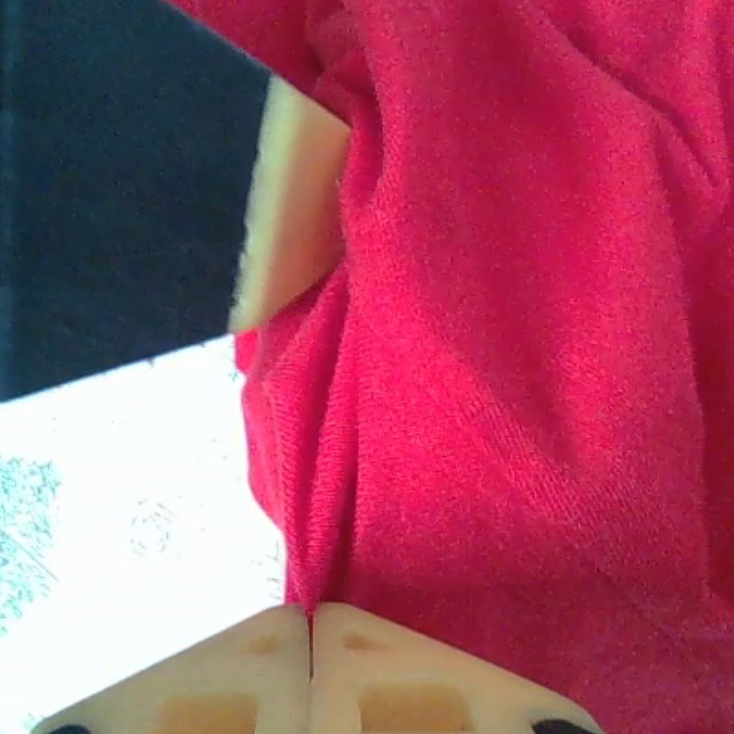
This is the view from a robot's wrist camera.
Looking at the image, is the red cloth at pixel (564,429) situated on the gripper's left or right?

Right.

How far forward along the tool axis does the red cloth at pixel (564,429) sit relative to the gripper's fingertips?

2.2 cm.

